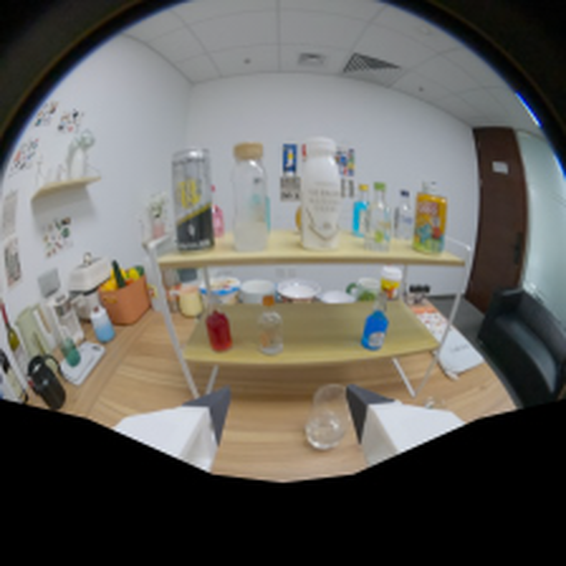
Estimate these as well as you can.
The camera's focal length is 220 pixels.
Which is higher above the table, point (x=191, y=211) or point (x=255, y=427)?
point (x=191, y=211)
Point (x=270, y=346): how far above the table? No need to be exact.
18 centimetres
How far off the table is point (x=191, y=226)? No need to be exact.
37 centimetres
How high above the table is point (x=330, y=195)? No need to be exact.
40 centimetres
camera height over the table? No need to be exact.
40 centimetres
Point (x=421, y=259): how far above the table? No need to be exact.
33 centimetres
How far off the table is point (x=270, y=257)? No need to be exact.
33 centimetres
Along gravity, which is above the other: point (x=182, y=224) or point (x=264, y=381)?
point (x=182, y=224)
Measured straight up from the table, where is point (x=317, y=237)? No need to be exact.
35 centimetres
